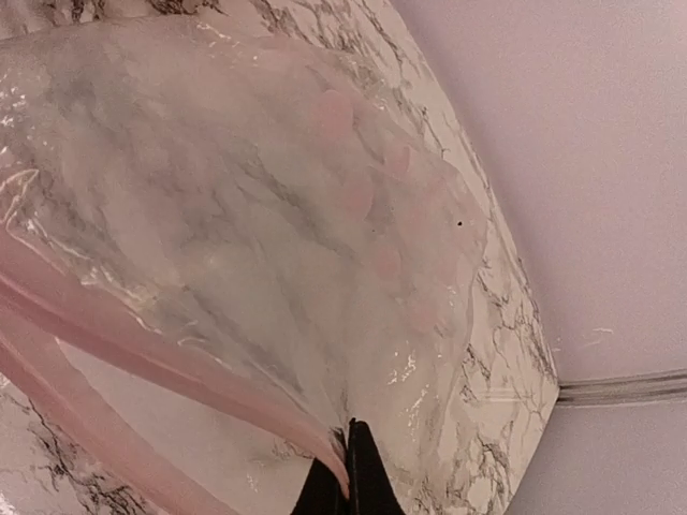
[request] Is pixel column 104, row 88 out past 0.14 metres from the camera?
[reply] yep
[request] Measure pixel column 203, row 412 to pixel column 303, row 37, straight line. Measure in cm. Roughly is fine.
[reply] 31 centimetres
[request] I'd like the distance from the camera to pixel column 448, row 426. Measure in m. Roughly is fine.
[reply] 0.30 metres
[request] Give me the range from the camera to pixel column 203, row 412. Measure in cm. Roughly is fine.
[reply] 18 centimetres
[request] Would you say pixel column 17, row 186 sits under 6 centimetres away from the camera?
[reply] nope
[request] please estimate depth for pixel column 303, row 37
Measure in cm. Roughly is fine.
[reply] 30 centimetres
